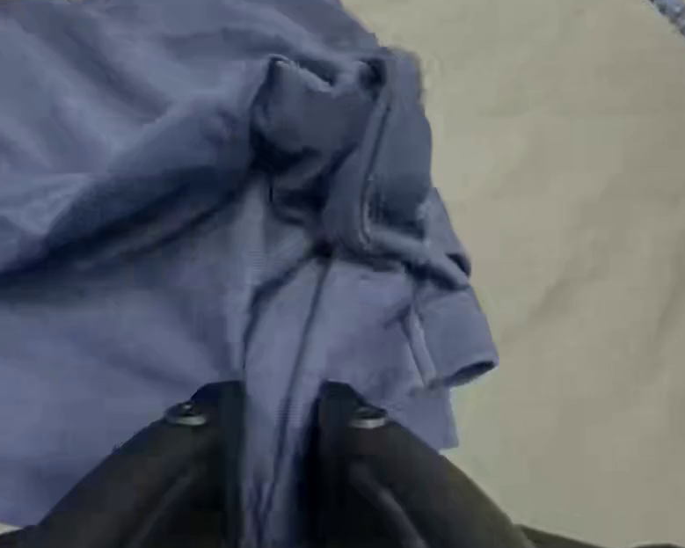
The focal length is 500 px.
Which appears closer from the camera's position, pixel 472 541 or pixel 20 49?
pixel 472 541

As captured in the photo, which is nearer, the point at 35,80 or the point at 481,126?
the point at 35,80

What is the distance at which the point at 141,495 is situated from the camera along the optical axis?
70 mm

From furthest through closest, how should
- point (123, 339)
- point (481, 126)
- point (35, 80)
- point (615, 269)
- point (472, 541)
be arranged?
point (481, 126), point (615, 269), point (35, 80), point (123, 339), point (472, 541)

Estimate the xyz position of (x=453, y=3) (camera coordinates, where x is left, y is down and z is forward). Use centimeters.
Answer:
(-9.1, -20.1, 33.9)

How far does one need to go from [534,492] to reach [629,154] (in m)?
0.226

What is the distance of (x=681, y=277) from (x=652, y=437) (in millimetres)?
101

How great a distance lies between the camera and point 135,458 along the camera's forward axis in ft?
0.261

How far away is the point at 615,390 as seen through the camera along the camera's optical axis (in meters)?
0.219

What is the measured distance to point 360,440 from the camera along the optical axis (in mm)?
89

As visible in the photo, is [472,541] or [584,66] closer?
[472,541]

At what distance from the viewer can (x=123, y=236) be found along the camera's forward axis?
15.7 cm

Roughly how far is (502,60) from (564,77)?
0.170ft

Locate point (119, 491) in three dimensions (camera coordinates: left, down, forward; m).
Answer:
(0.033, 0.036, 0.070)

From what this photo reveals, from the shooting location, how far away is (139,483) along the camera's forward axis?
7.2 cm

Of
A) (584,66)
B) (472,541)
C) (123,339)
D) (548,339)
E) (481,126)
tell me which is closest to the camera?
(472,541)

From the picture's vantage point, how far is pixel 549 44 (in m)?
0.340

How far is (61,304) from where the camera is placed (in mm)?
150

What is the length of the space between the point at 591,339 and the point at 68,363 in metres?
0.223

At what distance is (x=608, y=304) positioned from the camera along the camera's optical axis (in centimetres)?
23.9

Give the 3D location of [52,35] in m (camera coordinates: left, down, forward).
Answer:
(0.144, -0.115, 0.200)

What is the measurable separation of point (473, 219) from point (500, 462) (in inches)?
4.56

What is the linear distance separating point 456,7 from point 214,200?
0.931ft
